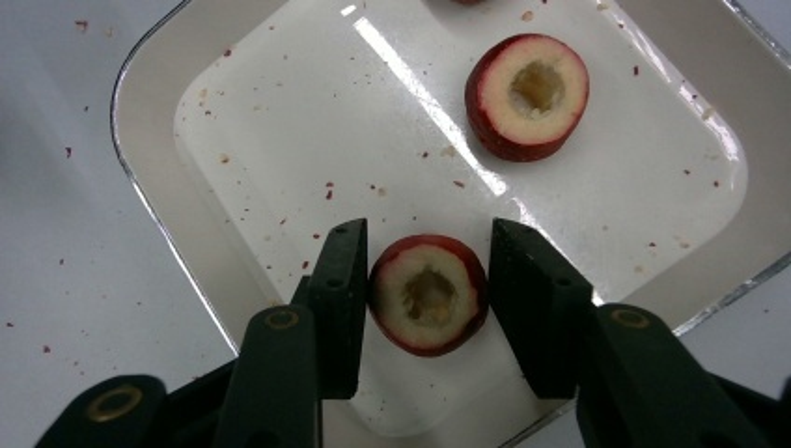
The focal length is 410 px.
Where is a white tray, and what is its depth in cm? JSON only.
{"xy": [291, 131], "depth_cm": 12.7}
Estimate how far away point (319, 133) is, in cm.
12.6
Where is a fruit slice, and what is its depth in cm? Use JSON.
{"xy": [525, 92], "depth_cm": 10.0}
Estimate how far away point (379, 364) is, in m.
0.118
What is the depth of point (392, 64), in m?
0.123
